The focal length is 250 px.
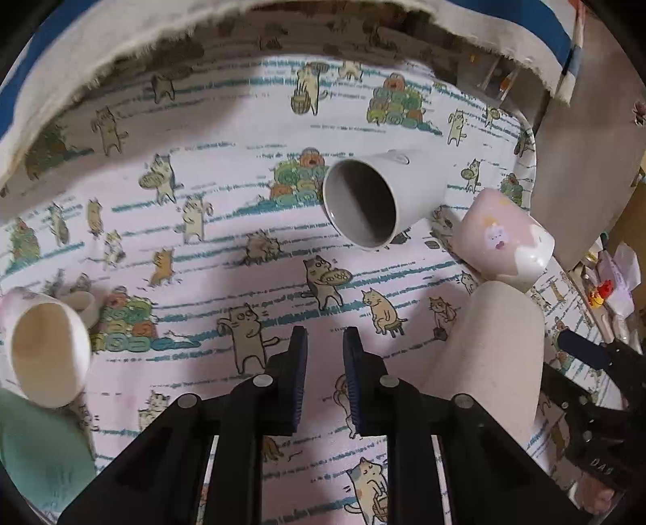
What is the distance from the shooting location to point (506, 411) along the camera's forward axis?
0.07 meters

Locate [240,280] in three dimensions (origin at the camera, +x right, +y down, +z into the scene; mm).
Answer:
(-64, 8, 190)

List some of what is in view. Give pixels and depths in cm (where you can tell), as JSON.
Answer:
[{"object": "small white cup", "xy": [45, 351]}, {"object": "mint green mug", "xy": [36, 456]}, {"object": "grey cup", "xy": [376, 202], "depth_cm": 24.7}]

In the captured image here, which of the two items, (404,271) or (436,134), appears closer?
(404,271)

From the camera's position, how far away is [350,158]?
180mm

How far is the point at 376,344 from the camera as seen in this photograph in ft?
0.55

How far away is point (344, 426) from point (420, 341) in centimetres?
8.6

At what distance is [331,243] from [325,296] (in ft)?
0.19

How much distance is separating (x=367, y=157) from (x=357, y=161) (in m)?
0.01

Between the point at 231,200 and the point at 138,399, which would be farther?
the point at 231,200

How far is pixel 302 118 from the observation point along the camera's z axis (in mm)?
205

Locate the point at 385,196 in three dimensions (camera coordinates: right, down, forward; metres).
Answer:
(0.068, -0.077, 0.249)

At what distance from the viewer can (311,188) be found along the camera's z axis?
0.26 metres

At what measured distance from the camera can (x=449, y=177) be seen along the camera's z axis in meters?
0.29

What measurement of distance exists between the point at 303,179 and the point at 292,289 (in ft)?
0.41

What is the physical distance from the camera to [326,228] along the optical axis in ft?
0.79

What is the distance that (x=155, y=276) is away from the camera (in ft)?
0.59

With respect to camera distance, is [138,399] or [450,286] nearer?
[138,399]
